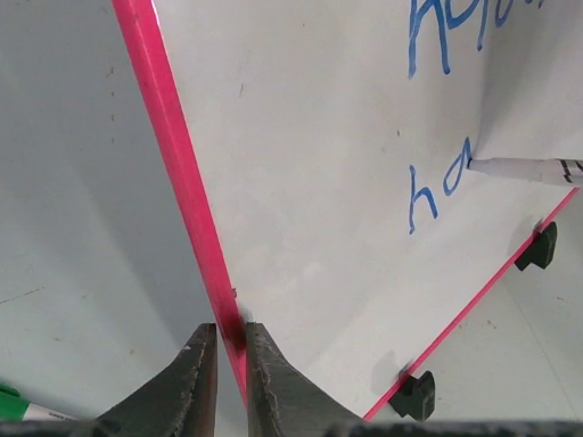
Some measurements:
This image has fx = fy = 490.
Which would be closer to the fingertips, the whiteboard at pixel x=347, y=97 or the marker at pixel x=568, y=173?
(A) the whiteboard (B) the marker
(A)
